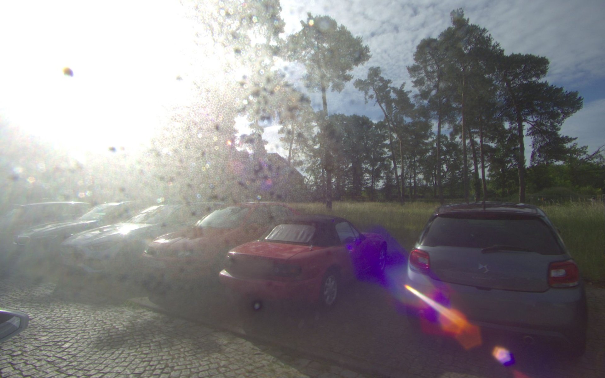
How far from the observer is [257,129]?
16.6m

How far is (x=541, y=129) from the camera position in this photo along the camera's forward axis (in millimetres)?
38429

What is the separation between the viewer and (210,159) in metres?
14.2

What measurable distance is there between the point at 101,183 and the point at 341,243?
6492cm

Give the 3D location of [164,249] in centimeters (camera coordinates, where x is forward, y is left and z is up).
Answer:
(542, 242, -93)

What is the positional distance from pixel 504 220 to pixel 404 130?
163ft

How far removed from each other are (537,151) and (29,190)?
10250 centimetres

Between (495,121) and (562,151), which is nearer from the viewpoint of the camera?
(562,151)

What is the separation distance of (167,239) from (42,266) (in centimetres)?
428

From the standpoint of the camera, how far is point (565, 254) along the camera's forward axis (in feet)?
9.54

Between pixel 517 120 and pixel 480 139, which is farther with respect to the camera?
pixel 480 139

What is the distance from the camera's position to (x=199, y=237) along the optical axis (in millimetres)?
5690

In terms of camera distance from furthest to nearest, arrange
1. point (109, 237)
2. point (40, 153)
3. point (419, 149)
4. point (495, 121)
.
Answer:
point (419, 149)
point (495, 121)
point (40, 153)
point (109, 237)

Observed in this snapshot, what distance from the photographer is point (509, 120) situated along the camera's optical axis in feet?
122

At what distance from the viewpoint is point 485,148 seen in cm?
4599

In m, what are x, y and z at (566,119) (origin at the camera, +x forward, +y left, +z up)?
(37.09, -31.57, 8.69)

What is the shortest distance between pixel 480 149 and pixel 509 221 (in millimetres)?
50386

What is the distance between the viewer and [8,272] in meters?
7.06

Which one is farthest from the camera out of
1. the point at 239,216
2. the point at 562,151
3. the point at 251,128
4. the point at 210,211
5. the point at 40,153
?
the point at 562,151

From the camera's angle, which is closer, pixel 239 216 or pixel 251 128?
pixel 239 216

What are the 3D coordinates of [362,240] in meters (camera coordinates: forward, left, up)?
(5.26, -1.01, -0.75)

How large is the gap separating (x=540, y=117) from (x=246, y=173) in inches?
1616

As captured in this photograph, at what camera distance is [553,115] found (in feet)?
122
